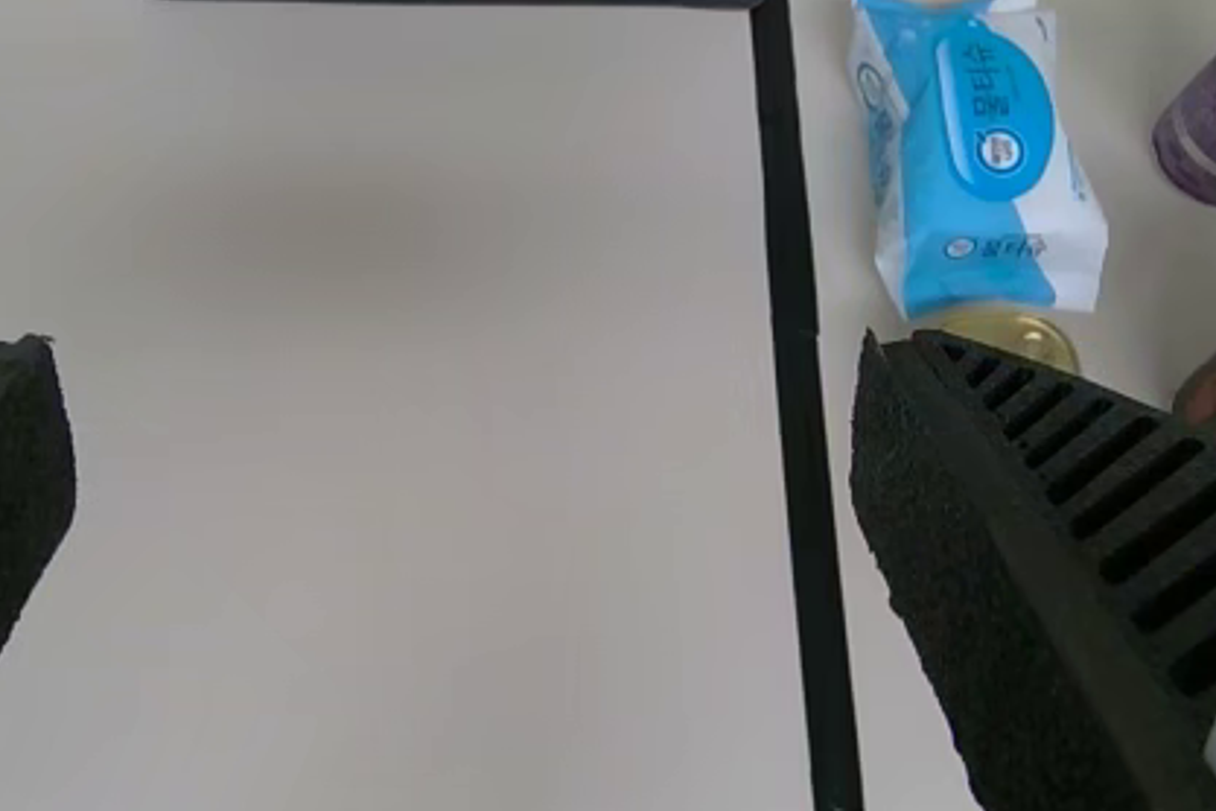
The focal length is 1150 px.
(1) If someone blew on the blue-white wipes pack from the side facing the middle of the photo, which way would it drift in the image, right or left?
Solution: right
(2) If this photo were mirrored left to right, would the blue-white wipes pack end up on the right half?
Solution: no
